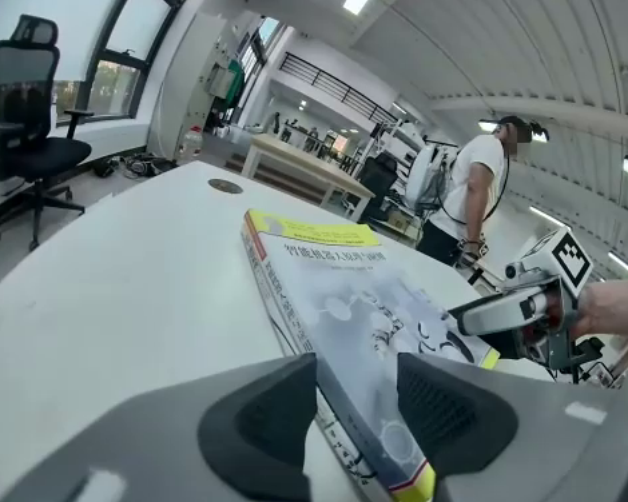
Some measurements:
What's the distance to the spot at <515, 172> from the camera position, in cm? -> Roughly 296.5cm.
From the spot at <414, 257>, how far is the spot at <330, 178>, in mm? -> 1121mm
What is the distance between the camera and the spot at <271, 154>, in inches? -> 51.3in.
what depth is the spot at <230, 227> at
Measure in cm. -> 22.7cm from the camera.
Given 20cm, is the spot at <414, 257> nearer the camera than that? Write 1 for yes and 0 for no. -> 0
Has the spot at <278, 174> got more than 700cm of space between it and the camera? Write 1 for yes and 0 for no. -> 0
